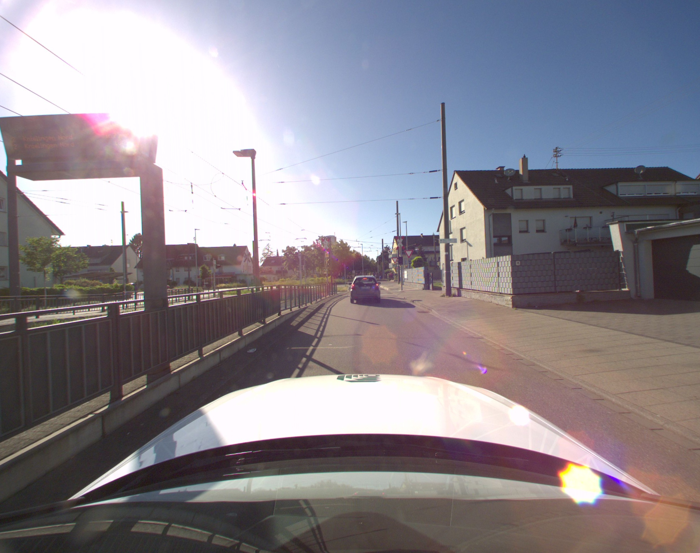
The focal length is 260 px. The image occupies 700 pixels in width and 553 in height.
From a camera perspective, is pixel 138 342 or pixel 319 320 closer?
pixel 138 342

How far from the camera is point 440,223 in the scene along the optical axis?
31.1 m

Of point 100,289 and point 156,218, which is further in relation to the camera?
point 100,289

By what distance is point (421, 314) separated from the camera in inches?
392

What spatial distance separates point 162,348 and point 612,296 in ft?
44.4

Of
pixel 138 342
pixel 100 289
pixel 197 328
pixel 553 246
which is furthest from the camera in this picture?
pixel 100 289

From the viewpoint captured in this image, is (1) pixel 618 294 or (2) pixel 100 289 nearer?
(1) pixel 618 294

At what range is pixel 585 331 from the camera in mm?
5734

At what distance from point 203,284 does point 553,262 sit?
7084 cm

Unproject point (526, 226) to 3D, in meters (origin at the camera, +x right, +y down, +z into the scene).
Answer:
(14.58, -4.04, 22.26)

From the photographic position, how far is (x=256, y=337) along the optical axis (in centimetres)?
604

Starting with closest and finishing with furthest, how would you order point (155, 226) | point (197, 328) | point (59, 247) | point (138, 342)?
point (138, 342), point (155, 226), point (197, 328), point (59, 247)

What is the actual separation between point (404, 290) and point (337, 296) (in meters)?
6.68

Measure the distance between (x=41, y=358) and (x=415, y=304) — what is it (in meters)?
12.8

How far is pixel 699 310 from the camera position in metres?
6.89

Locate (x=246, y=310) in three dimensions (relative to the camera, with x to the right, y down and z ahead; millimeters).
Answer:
(-2426, 775, 5850)

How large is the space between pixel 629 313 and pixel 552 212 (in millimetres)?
18757

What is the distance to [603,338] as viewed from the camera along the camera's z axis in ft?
16.9

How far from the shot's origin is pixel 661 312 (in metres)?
6.97

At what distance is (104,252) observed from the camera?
68124 millimetres

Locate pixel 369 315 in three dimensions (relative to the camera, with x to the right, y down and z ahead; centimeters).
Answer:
(55, 152, 997)

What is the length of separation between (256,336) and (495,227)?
22.0 m

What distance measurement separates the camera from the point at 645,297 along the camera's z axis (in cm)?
950
